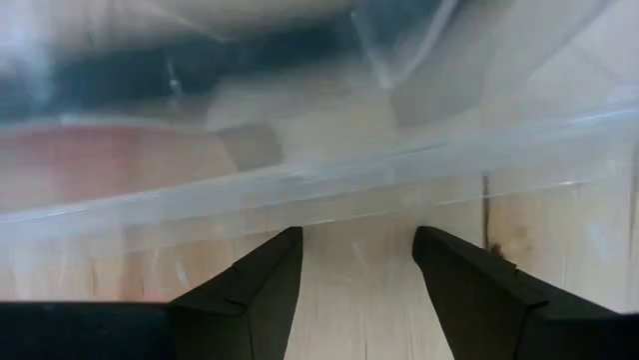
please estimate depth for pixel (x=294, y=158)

4 in

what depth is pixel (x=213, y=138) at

5 in

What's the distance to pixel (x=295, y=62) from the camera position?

4 in

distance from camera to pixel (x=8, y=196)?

5 in

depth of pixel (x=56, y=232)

5 in

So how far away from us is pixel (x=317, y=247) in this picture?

4 in

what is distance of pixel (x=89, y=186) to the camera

5 in

